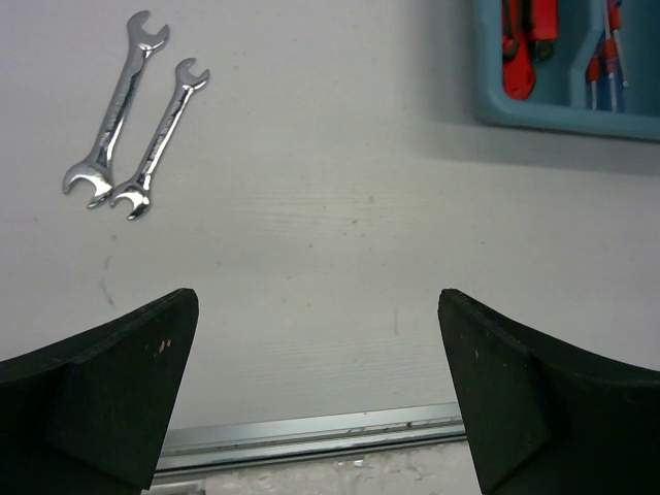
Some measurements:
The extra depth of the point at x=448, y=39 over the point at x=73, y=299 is 9.5 cm.
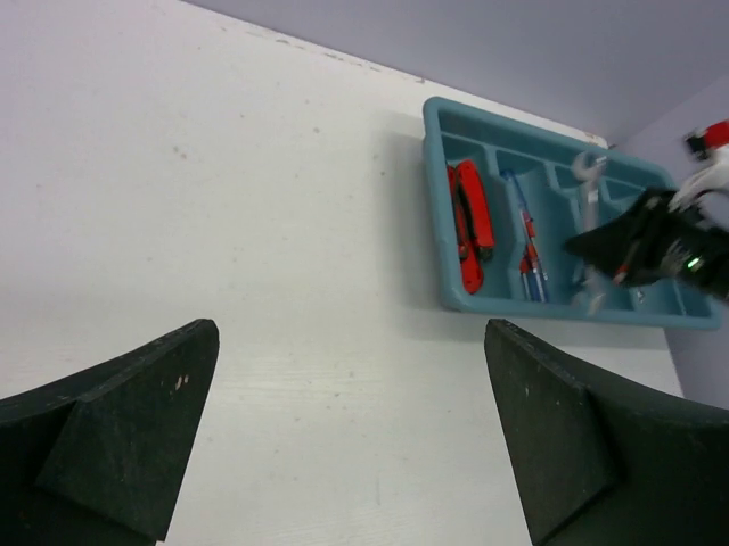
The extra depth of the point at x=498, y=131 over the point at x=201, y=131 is 11.6 cm.
